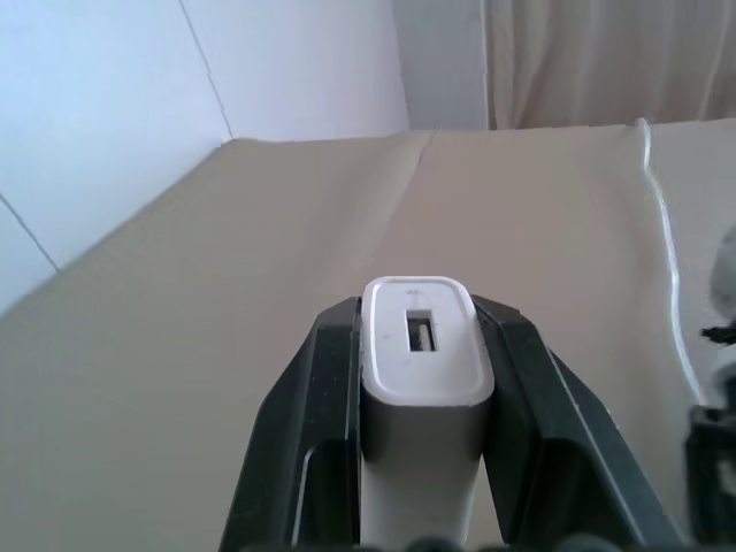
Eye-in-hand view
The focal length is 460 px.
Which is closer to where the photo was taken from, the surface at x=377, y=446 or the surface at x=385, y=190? surface at x=377, y=446
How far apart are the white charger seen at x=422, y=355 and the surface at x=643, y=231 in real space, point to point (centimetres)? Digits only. 43.4
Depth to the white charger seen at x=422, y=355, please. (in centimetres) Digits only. 7.6
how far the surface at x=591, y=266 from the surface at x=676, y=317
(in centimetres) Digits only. 8.3
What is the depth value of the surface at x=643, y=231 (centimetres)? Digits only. 42.5
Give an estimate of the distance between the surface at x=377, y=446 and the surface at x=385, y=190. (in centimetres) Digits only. 54.0
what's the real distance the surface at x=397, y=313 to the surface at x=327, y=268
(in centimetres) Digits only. 39.3
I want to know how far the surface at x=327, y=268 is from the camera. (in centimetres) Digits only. 47.6
